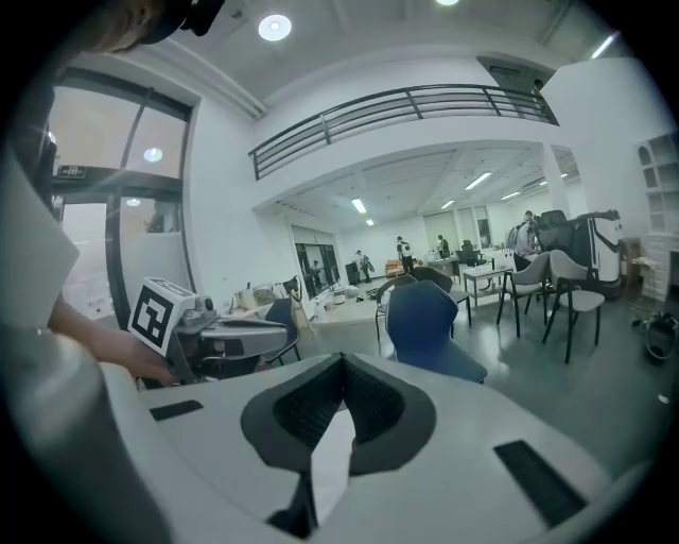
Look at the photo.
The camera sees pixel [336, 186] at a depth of 336.0 centimeters.
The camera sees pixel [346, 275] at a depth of 669.8 centimeters.
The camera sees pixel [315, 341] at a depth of 267.8 centimeters.
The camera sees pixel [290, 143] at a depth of 269.8 centimeters.
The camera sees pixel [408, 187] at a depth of 409.3 centimeters.
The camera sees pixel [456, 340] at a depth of 157.4 centimeters.
